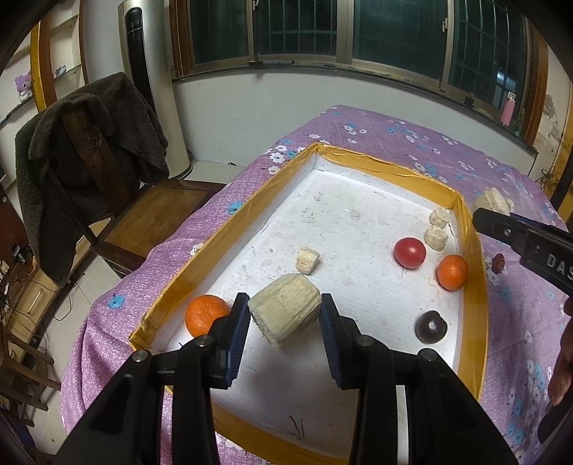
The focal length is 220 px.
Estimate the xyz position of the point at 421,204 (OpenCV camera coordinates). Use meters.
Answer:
(0.181, -0.049, 0.248)

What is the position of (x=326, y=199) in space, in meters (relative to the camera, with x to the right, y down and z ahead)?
(0.050, -0.050, 0.253)

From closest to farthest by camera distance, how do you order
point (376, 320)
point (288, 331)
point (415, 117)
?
point (288, 331), point (376, 320), point (415, 117)

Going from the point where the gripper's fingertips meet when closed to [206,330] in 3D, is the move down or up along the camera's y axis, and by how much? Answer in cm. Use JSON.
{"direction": "down", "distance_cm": 2.0}

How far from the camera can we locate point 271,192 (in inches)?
8.55

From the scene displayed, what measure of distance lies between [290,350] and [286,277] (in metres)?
0.066

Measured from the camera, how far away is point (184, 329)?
148 millimetres

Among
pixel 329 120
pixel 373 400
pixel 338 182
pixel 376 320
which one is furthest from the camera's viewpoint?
pixel 329 120

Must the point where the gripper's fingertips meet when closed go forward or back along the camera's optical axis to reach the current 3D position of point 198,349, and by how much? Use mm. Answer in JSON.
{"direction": "back", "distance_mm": 61}

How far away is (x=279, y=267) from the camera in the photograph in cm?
19.0

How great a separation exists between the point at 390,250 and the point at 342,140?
274 millimetres

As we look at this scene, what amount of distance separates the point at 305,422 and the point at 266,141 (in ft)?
5.215

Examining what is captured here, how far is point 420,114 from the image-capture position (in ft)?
2.958

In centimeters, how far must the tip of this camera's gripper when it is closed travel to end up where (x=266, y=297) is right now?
3.2

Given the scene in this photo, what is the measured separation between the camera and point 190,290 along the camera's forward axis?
151mm

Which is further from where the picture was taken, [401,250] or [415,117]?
[415,117]

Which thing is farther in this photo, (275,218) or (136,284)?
(275,218)

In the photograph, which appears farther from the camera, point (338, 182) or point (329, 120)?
point (329, 120)

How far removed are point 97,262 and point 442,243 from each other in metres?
1.640

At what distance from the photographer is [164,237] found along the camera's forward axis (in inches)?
23.29

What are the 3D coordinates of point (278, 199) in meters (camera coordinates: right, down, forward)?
(-0.006, -0.045, 0.233)

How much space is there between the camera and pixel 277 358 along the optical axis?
0.451ft

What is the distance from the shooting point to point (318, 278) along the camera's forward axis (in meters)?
0.182

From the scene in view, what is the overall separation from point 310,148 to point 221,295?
20.6 centimetres

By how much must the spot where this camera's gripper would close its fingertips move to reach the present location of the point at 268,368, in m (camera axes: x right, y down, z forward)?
(-0.010, 0.052, 0.002)

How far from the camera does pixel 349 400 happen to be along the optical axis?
0.379 ft

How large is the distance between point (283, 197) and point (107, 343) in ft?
0.739
